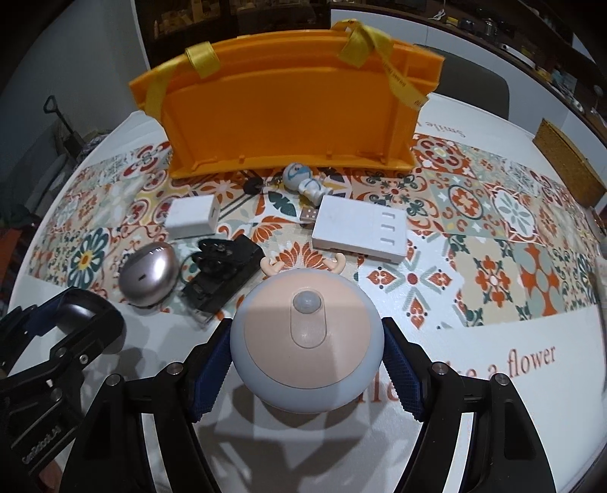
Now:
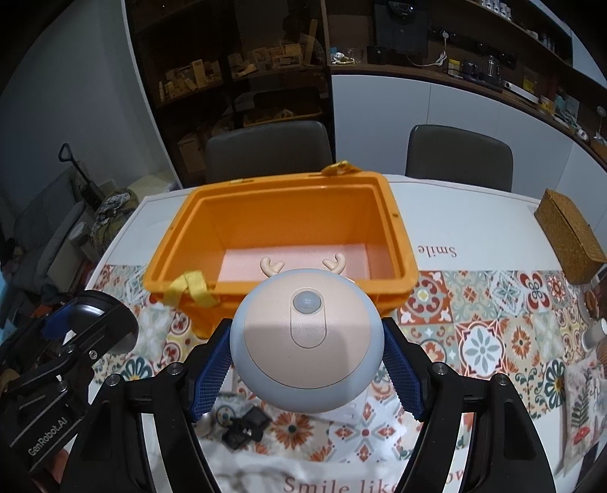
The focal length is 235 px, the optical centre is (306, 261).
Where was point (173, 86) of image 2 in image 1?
[168, 23]
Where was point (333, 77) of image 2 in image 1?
[332, 11]
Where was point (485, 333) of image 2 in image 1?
[511, 199]
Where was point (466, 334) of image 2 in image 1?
[493, 192]
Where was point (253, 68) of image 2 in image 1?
[252, 6]
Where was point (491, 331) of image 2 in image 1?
[517, 199]
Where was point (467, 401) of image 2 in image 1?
on the gripper
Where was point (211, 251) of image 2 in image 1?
hidden
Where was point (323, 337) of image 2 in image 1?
moved
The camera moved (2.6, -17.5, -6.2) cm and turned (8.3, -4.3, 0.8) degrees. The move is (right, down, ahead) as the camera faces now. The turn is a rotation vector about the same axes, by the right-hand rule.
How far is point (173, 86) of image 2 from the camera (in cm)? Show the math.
Match in image 1: (168, 23)
Lens distortion: too large to triangulate
Estimated depth ≈ 75.4 cm
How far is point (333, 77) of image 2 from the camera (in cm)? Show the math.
Match in image 1: (332, 11)
Lens distortion: too large to triangulate
Estimated depth ≈ 65.3 cm
